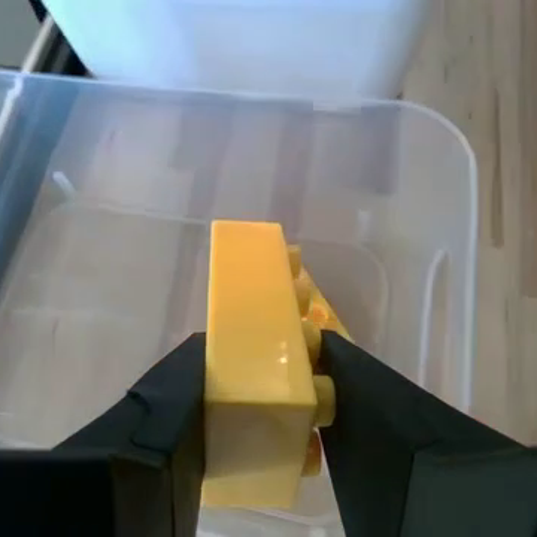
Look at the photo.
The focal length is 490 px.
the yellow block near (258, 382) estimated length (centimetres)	7.2
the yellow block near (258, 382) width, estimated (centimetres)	1.9
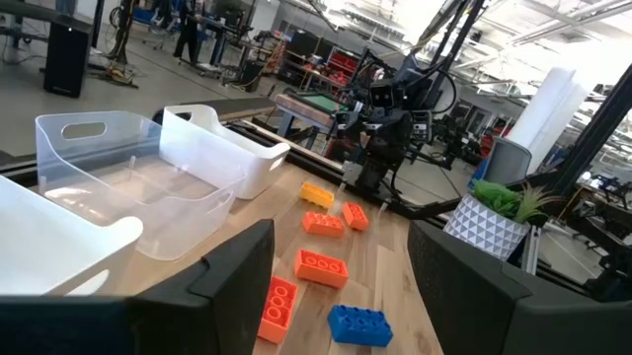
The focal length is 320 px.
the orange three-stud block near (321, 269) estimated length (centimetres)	6.8
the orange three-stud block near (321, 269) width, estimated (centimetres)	3.2
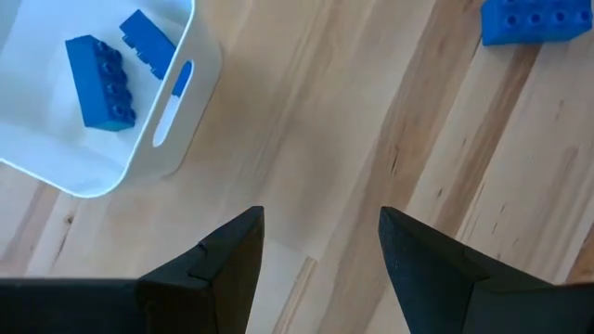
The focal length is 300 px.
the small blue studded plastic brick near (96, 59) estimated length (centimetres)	6.9
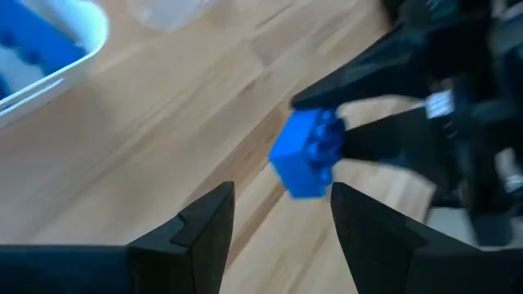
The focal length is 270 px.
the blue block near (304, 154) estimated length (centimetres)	5.9
